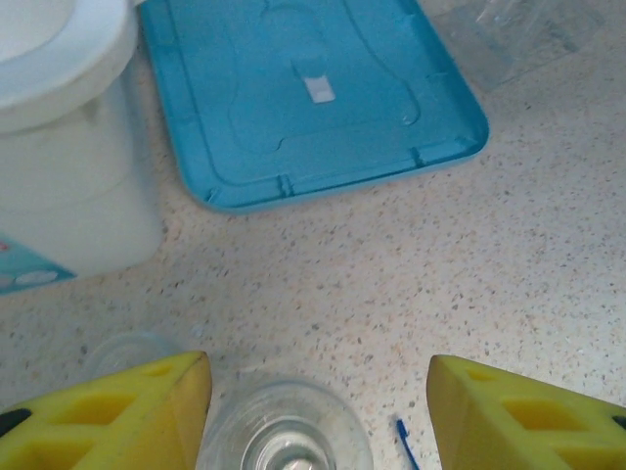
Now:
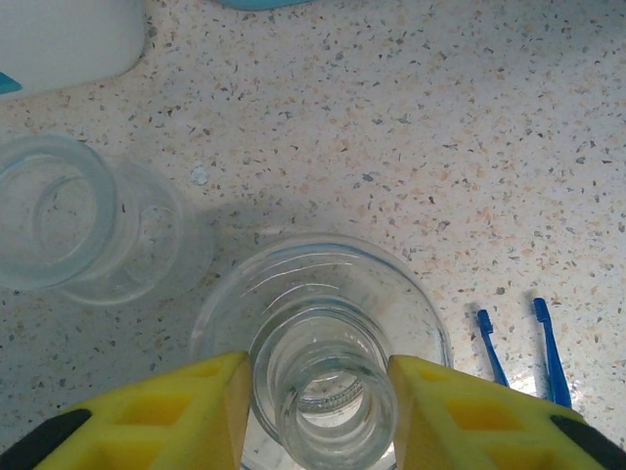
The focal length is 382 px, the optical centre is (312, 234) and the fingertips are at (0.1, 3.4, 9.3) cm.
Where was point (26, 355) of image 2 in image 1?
out of view
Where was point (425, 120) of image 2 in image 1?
[352, 285]
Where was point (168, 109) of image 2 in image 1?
[175, 283]
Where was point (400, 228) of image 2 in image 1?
[339, 362]
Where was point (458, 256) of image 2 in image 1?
[380, 380]
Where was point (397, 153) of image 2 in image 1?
[334, 308]
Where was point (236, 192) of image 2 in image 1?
[223, 342]
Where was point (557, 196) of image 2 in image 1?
[442, 332]
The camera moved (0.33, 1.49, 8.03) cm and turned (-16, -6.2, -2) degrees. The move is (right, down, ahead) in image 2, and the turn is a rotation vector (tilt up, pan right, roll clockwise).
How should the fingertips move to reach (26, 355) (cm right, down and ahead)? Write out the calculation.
In image 1: out of view, so can't triangulate
Estimated depth ≈ 15.1 cm
Right of the camera ≈ -11.5 cm
Down from the camera ≈ 4.9 cm
From the fingertips = (right, down, depth) − fingertips = (-11.5, 4.9, 15.1) − (0.1, 3.4, 9.3) = (-11.6, 1.5, 5.8) cm
Between the fingers? no
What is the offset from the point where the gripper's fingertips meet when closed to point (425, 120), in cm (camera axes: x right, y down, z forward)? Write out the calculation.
In image 1: (352, 285)
Lens distortion: small
Corrected for the turn = (352, 285) rotated by (16, 6.2, 2) degrees = (395, 180)
Disparity in y = 180 − 120 = 60 px
Pixels from centre = 180 − 234 = -54 px
Depth = (focal length × move down − pixels from centre × move ahead) ÷ disparity = (382 × 1.49 − (-54) × 8.03) ÷ 60 = (569.18 − (-433.62)) ÷ 60 = 1002.8 ÷ 60 = 16.7 cm
Right of the camera = (x − centre x) × depth ÷ focal length = (425 − 312) × 16.7 ÷ 382 = 4.9 cm
Down from the camera = (y − centre y) × depth ÷ focal length = (120 − 234) × 16.7 ÷ 382 = -5.0 cm
From the fingertips = (right, down, depth) − fingertips = (4.9, -5.0, 16.7) − (0.1, 3.4, 9.3) = (4.8, -8.4, 7.4) cm
Between the fingers? no
